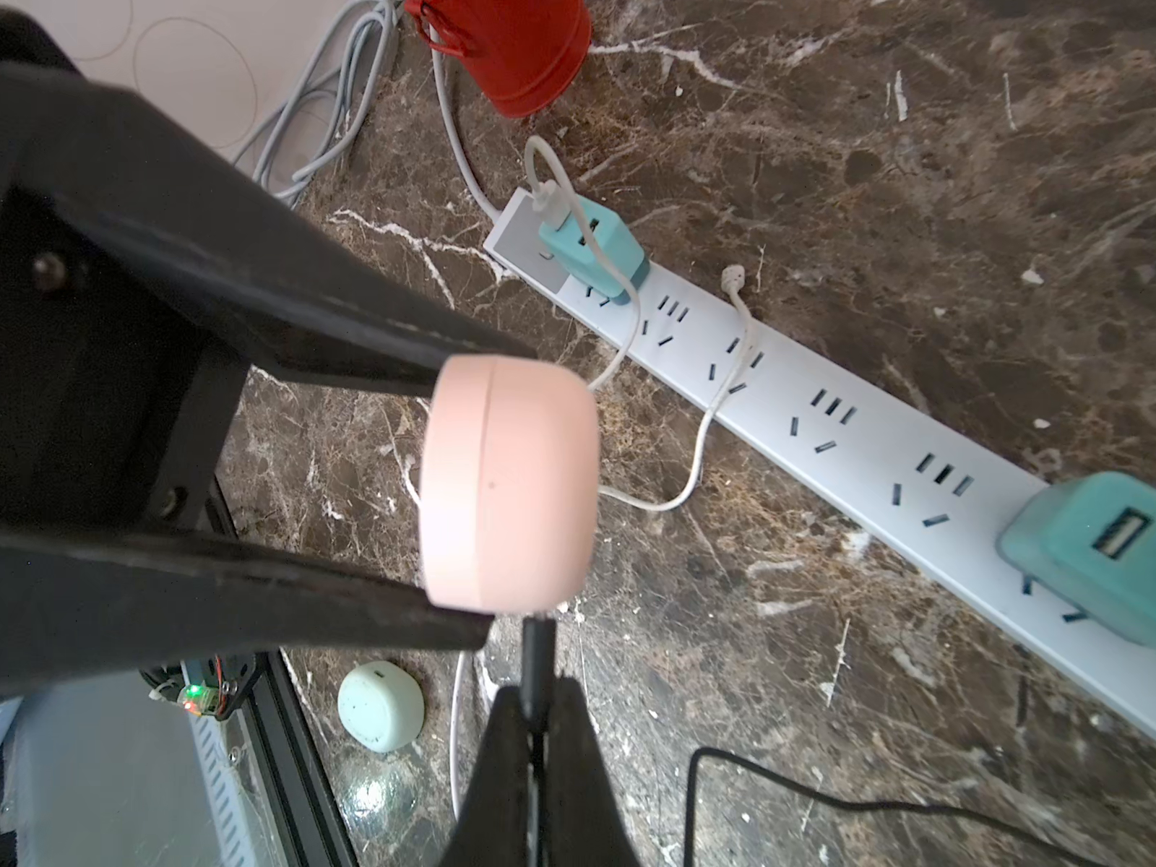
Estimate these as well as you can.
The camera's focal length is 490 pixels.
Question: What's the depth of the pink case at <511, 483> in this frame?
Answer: Roughly 68 mm.

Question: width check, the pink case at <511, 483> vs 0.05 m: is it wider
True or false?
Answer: False.

